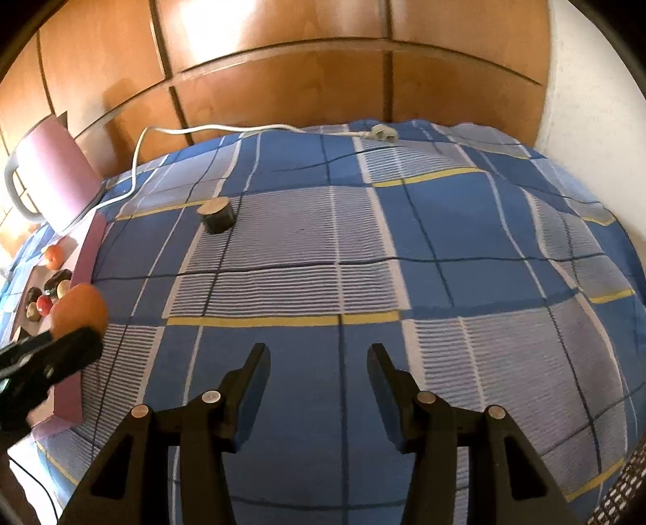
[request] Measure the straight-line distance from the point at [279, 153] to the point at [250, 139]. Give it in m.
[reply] They're about 0.076m apart.
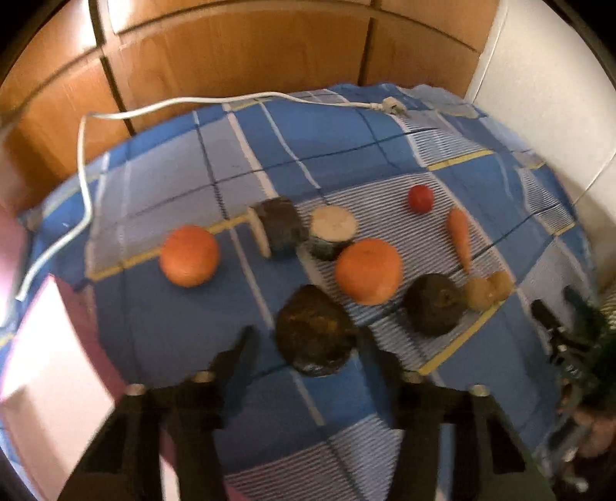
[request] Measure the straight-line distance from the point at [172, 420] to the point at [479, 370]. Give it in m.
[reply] They're about 0.187m apart.
